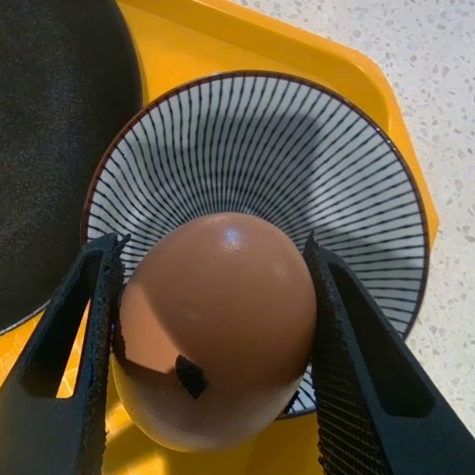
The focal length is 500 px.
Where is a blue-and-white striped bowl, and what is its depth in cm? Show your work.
Pixel: (262, 148)
Edge pixels: (103, 159), (424, 222)
Span in pixels = √((424 - 103)² + (222 - 159)²) = 327 px
True span ≈ 10.0 cm
Depth = focal length · true span / span in pixels = 500 · 10.0 / 327 = 15.3 cm
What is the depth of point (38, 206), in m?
0.20
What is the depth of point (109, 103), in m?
0.20
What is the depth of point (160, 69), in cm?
21.7
